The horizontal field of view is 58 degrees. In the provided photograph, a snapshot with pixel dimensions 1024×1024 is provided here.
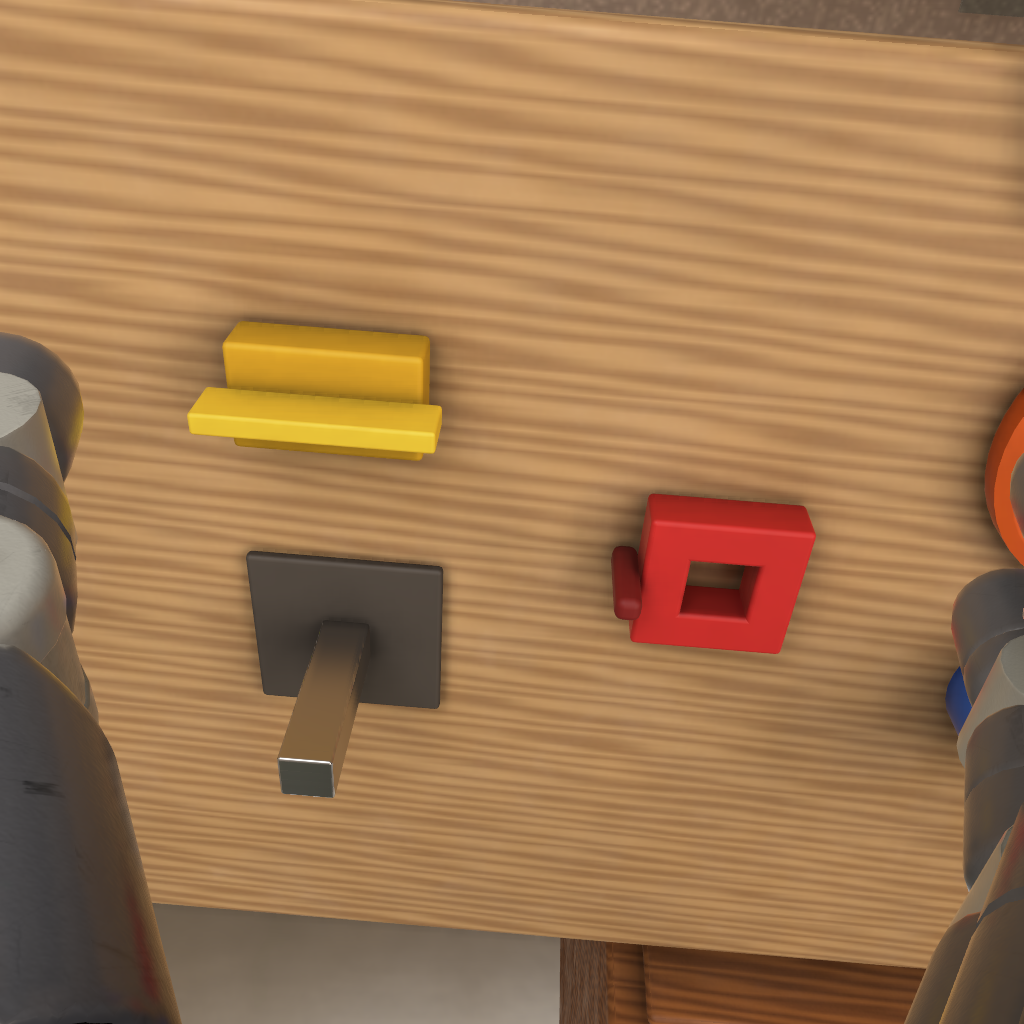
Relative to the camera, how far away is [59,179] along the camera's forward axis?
0.441m

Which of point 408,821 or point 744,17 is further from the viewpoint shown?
point 744,17

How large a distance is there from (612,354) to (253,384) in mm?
183

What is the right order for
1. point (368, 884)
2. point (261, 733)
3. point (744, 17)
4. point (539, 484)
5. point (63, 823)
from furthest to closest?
1. point (744, 17)
2. point (368, 884)
3. point (261, 733)
4. point (539, 484)
5. point (63, 823)

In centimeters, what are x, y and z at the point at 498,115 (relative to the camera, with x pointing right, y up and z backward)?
(-0.6, 17.8, -41.4)

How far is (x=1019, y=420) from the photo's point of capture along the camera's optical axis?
1.534 ft

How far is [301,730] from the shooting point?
506mm

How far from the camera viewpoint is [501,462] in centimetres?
51.8

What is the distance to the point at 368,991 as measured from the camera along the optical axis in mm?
1937

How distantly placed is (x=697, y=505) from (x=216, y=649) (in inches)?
12.96

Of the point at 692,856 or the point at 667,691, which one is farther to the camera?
the point at 692,856

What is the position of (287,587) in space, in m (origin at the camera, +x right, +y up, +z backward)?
(-0.138, -0.046, -0.568)

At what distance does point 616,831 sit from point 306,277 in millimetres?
468

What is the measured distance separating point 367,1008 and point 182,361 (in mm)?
1802

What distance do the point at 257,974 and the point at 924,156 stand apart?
6.710 ft

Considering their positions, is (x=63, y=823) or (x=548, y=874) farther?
(x=548, y=874)

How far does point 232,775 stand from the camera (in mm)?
686

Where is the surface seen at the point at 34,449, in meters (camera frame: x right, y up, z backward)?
(-0.068, 0.009, -0.131)

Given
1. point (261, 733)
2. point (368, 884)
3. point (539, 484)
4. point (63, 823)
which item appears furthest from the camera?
point (368, 884)

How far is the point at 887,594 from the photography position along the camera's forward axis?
0.557 m

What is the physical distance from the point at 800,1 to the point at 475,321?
80.2 cm

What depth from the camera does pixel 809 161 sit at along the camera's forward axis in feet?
1.372

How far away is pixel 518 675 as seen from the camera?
24.08 inches
